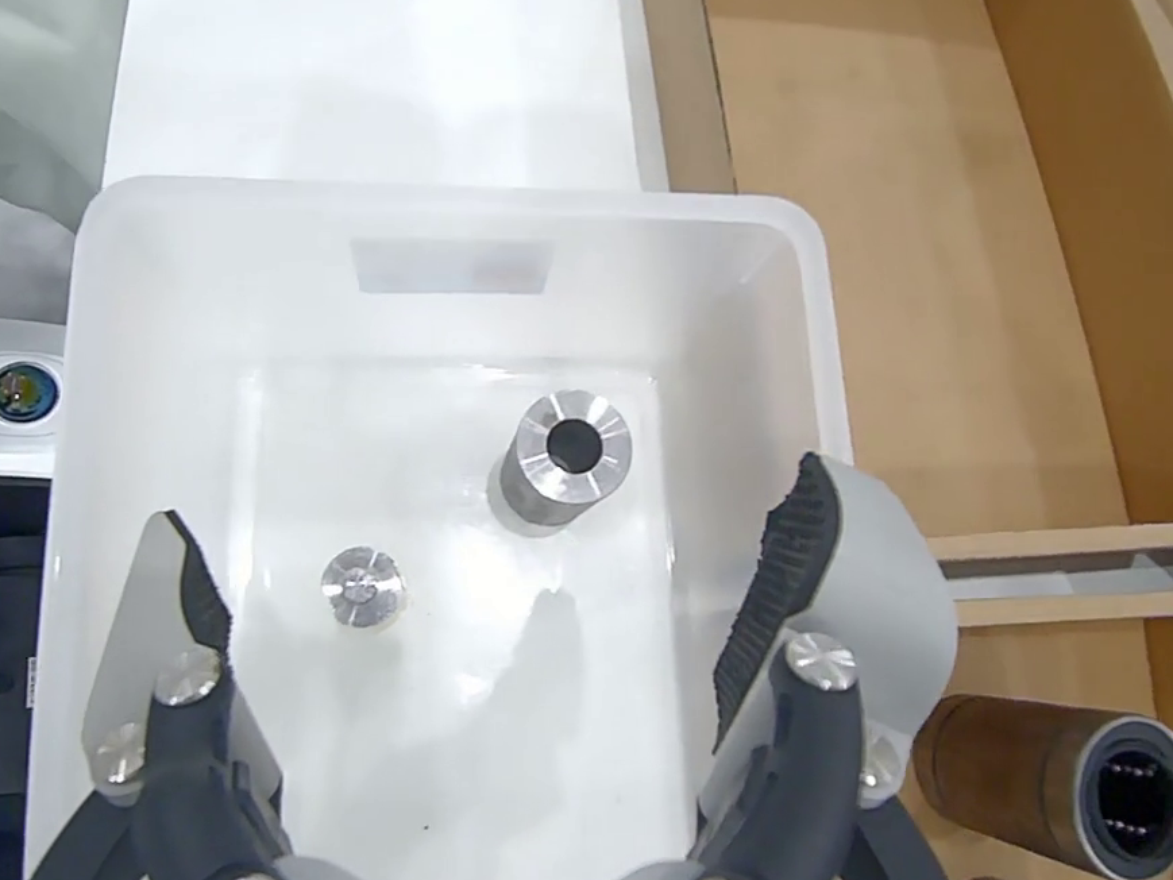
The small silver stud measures 0.02 meters across.
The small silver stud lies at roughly 0.19 meters from the camera.
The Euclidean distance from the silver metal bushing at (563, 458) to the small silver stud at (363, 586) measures 0.07 meters.
